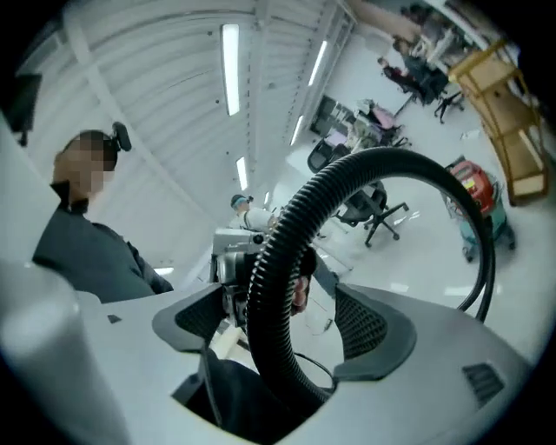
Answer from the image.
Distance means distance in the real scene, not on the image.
What distance is there between point column 355, row 237 and point column 209, row 124? No need to be exact.
Answer:
Around 3.1 metres.
Point column 215, row 162 — depth? No need to be exact.
Answer:
Around 2.6 metres.
Tell me the distance from the viewpoint to point column 209, row 124. No need to be exact.
Answer:
Around 1.8 metres.
Please determine whether point column 354, row 216 is closer to the camera than point column 167, row 202.
Answer:
Yes.
How far away does point column 191, row 205 sit from the point where this was shot? No need to be exact.
Answer:
Around 2.5 metres.
Camera distance of point column 183, row 250? No need to be exact.
Answer:
Around 3.3 metres.
Say how far point column 183, row 250 is from point column 215, row 162. No need to be exact.
Answer:
Around 2.6 metres.
the depth at point column 355, row 237? No need to be exact.
Answer:
Around 1.9 metres.
